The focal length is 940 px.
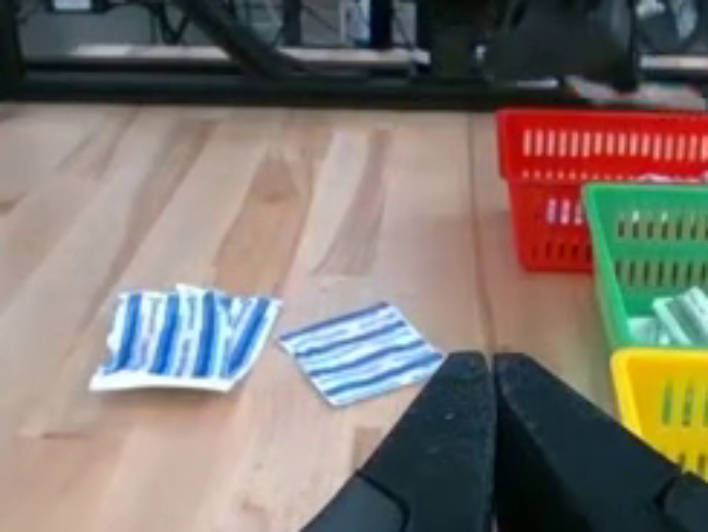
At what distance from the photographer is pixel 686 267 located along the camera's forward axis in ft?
1.468

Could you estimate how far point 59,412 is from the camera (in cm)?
38.9

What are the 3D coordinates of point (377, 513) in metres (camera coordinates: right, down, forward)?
(0.002, 0.018, 0.070)

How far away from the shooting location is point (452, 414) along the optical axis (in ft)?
0.287

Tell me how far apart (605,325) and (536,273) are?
8.0 cm

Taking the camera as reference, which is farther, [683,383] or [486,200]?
[486,200]

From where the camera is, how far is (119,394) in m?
0.399

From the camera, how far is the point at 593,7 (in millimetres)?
348

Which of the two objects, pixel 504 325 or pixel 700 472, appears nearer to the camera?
pixel 700 472

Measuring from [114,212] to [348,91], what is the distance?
0.247 m

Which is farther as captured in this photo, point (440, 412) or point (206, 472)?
point (206, 472)

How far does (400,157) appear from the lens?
0.650 meters

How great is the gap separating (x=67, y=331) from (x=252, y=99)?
13.90 inches

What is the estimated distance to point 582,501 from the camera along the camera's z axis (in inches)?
2.84

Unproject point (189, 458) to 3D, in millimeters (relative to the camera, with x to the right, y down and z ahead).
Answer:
(-61, 72, 360)

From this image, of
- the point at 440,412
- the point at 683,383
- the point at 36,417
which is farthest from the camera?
the point at 36,417

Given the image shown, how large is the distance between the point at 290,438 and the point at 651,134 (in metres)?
0.302

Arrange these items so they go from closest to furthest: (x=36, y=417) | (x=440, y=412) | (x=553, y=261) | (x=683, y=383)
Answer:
(x=440, y=412), (x=683, y=383), (x=36, y=417), (x=553, y=261)

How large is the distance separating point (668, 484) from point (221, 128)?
0.656 metres

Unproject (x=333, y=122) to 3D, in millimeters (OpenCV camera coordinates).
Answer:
(-14, -109, 717)

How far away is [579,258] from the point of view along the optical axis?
1.584ft

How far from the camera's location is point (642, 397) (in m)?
0.309

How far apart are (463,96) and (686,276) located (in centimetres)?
33.1
